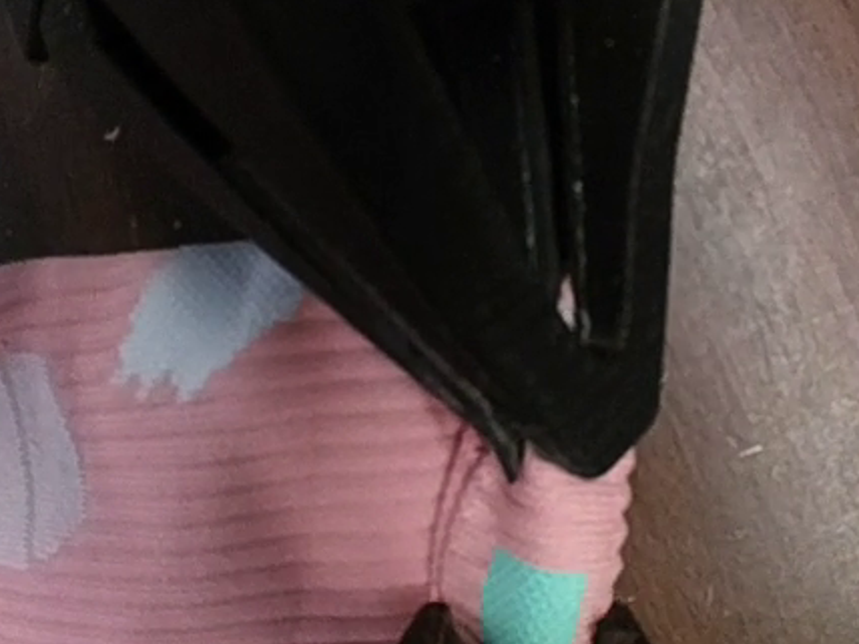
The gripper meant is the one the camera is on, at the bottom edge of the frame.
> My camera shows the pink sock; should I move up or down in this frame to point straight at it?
up
